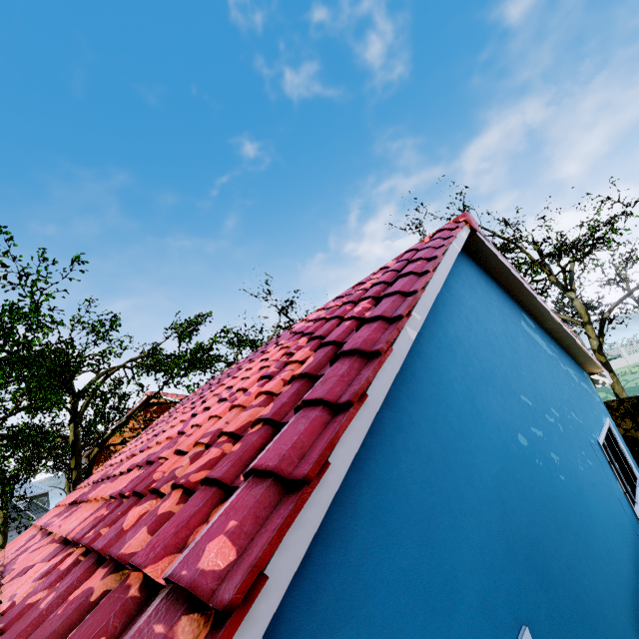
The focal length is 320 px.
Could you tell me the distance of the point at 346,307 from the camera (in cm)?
418

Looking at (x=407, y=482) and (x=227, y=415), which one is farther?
(x=227, y=415)

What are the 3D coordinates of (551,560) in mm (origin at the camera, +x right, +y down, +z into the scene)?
(2208, 2294, 3039)

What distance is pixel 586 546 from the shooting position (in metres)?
3.69

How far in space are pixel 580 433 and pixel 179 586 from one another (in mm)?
6552

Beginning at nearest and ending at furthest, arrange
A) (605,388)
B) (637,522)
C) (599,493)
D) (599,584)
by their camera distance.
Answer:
(599,584)
(599,493)
(637,522)
(605,388)

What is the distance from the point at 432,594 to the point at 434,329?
221 centimetres

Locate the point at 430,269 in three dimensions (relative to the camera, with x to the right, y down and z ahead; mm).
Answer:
(1122, -508, 3221)

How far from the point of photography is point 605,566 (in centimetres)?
381

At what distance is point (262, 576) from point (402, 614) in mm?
1183

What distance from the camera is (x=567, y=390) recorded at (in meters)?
5.96

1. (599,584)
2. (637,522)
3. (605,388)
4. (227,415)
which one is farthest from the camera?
(605,388)

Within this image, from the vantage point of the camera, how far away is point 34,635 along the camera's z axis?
1579 mm

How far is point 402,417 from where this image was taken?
2.45 metres

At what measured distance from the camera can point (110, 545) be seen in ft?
7.20

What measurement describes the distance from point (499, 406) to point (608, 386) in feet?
114

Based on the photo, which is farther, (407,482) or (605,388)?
(605,388)

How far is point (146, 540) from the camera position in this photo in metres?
1.88

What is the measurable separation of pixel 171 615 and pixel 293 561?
0.42 metres

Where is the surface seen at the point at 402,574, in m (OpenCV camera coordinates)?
(0.49, 1.49, 1.86)

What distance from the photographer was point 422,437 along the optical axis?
98.9 inches

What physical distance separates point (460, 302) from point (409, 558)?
3149 millimetres
